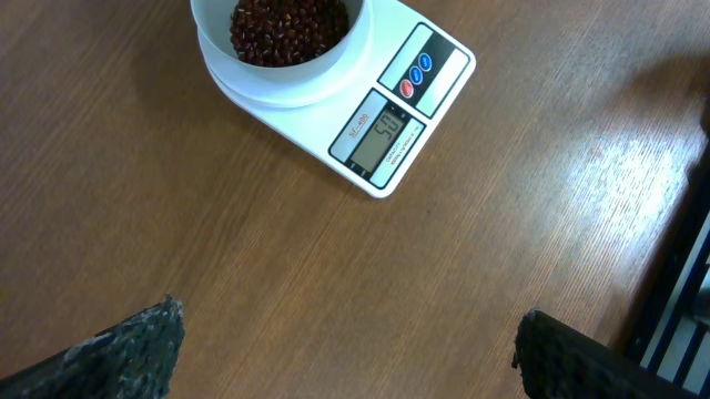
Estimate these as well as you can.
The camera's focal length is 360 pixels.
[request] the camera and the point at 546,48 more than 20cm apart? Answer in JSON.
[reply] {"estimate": true}
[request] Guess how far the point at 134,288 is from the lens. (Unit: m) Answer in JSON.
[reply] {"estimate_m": 0.296}
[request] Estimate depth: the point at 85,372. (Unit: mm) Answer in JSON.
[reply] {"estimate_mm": 62}
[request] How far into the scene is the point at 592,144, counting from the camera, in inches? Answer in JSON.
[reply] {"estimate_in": 12.4}
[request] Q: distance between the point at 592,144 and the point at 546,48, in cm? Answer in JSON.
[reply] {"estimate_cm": 9.8}
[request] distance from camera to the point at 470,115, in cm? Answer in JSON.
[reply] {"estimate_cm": 31.8}
